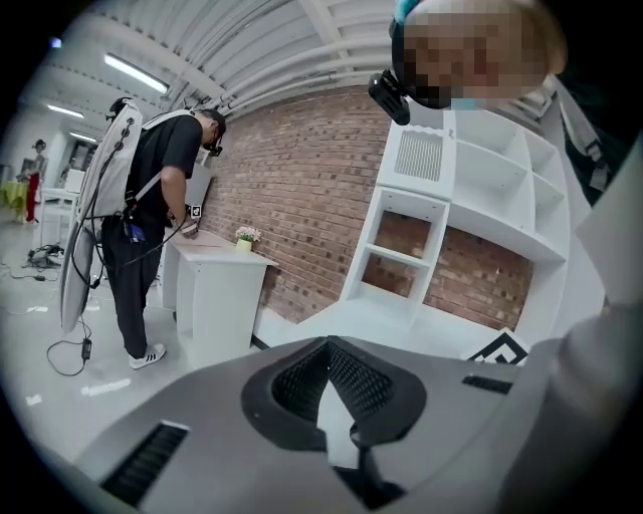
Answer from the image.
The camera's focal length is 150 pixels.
### Quick check: how far is pixel [217, 280] from pixel [234, 248], in centimetres? A rough figure will do.
Around 46 centimetres.

### Camera-to-white cabinet at pixel [216, 292] range, in centimetres? A rough figure will do.
The depth is 69 centimetres.

### Find which of pixel [278, 232] and pixel [217, 280] lies farther from the camera.
That would be pixel [278, 232].

### Which is more close to camera, pixel [275, 186] or pixel [212, 277]?
Pixel [212, 277] is the nearer one.

### camera to pixel [382, 170] distance pls
[centimetres] A rough figure will do.
Its depth is about 53 centimetres.

